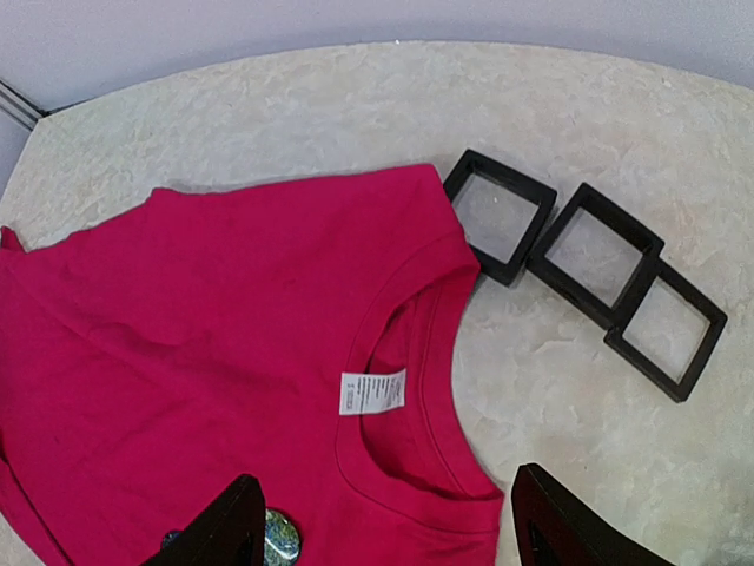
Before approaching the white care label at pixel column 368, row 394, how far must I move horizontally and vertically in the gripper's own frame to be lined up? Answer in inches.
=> left by 0.3, down by 2.4
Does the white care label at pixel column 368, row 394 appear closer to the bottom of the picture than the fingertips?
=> no
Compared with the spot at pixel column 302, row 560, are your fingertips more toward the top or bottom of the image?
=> top
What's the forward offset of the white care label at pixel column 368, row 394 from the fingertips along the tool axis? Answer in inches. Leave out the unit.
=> 4.3
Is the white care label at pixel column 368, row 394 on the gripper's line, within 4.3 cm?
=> no
